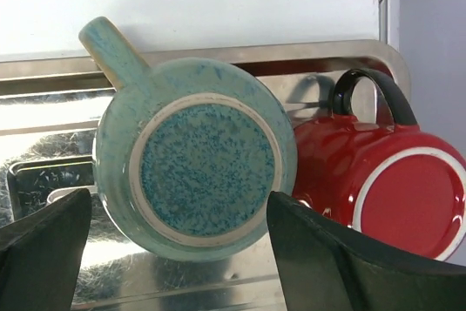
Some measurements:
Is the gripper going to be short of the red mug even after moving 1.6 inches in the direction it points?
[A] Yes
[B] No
B
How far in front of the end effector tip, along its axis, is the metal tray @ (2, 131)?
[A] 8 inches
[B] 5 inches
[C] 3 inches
C
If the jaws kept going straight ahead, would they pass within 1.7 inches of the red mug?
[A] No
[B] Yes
A
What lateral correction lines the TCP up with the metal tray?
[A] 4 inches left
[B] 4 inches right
A
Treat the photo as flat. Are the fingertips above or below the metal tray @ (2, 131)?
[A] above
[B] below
B
